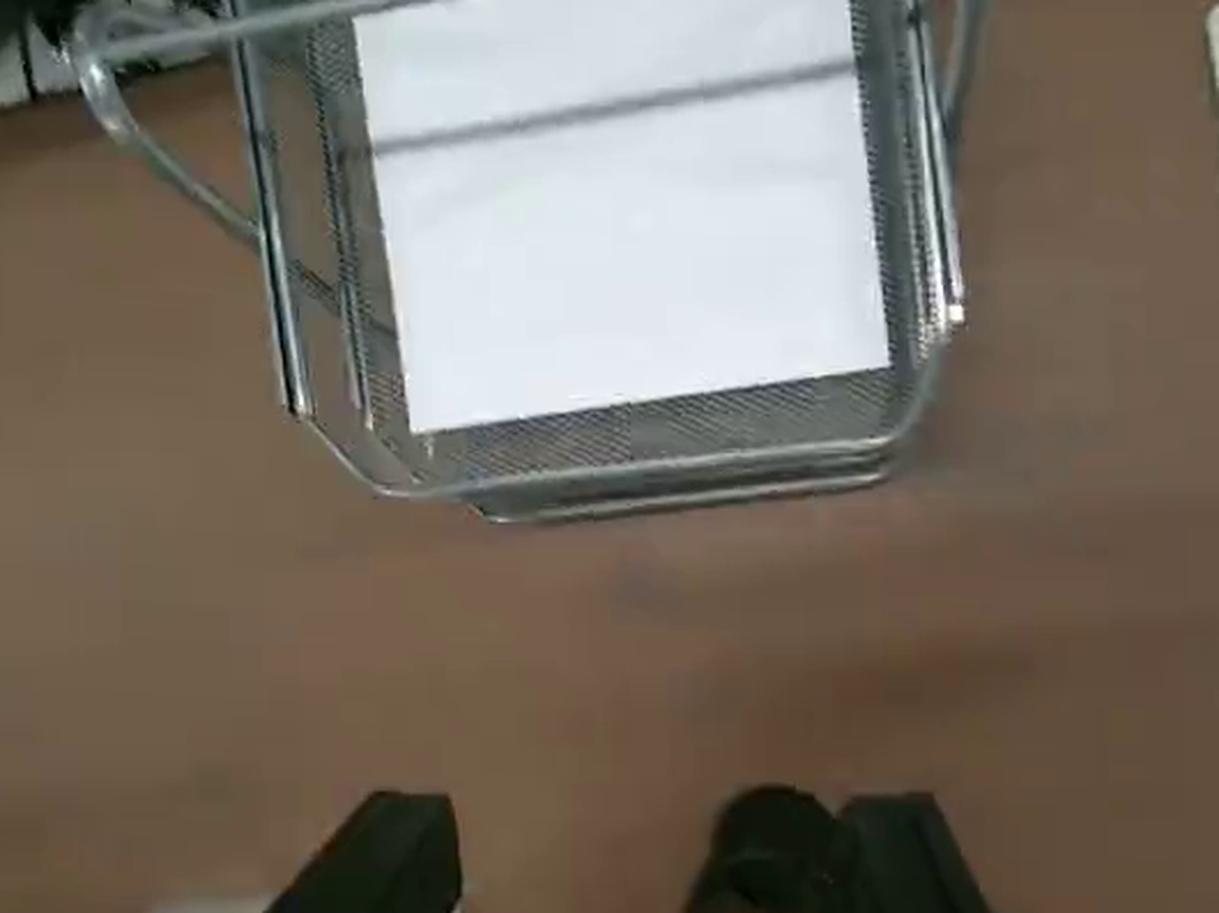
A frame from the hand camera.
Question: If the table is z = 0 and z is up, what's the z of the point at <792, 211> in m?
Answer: 0.157 metres

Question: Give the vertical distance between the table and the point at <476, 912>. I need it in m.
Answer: 0.000 metres

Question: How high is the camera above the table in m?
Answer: 0.536 metres

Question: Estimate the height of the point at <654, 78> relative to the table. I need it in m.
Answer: 0.159 metres

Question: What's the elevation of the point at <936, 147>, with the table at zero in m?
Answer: 0.188 metres

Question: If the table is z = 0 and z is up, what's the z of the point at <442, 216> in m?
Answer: 0.158 metres

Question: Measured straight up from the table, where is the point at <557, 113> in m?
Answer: 0.158 metres

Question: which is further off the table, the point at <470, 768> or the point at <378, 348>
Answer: The point at <378, 348>

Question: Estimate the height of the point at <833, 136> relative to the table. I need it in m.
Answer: 0.158 metres

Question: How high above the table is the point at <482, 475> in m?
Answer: 0.152 metres

